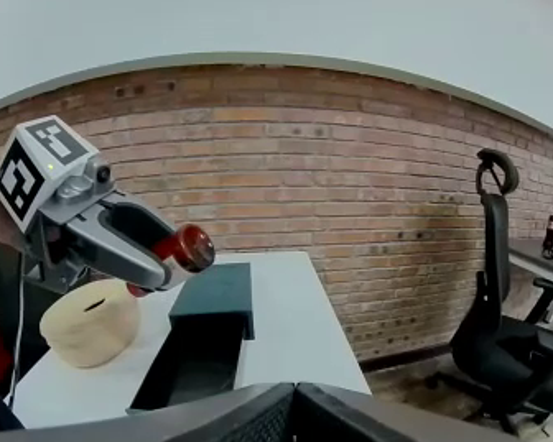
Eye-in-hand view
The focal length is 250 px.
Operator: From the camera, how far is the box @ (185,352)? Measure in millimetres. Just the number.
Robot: 389
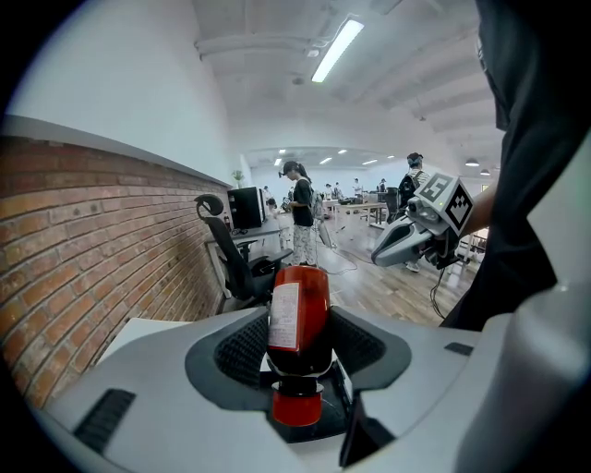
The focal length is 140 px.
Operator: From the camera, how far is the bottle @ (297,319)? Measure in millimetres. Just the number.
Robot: 97
